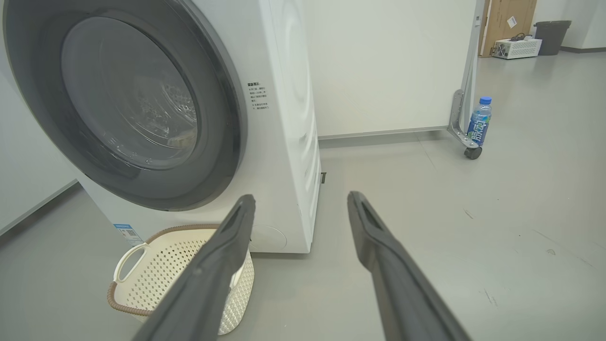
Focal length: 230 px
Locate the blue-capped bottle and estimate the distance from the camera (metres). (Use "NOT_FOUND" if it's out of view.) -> (x=479, y=121), 0.936 metres
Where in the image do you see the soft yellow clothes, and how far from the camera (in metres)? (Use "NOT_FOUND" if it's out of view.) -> NOT_FOUND
